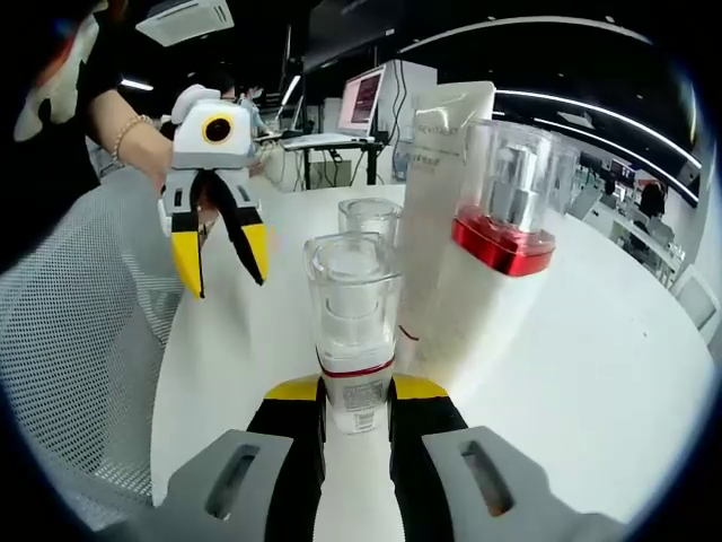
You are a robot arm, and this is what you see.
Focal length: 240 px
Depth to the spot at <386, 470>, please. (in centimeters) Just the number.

10.5

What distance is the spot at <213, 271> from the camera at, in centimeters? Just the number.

27.6

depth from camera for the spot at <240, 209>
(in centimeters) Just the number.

17.6

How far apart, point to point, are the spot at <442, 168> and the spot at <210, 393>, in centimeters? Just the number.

21.2

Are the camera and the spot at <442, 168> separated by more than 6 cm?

Yes

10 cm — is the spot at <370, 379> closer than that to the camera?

Yes

